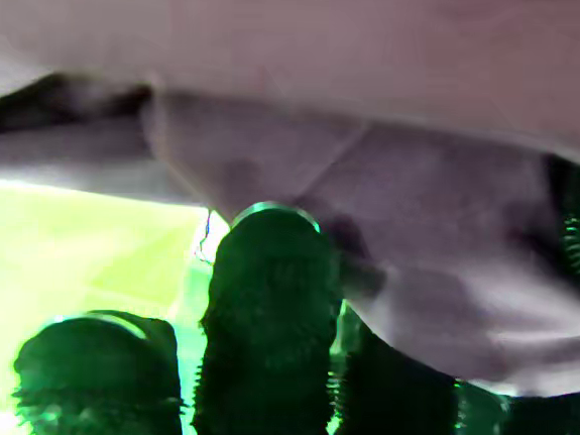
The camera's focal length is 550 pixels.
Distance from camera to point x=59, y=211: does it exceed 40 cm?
no
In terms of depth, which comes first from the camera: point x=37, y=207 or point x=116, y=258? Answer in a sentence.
Point x=37, y=207 is closest.
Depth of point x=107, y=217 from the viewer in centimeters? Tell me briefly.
Depth: 23.6 cm.
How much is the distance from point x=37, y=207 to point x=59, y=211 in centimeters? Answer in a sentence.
It's about 0.9 cm.
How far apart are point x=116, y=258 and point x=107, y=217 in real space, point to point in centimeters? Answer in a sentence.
The distance is about 2.0 cm.
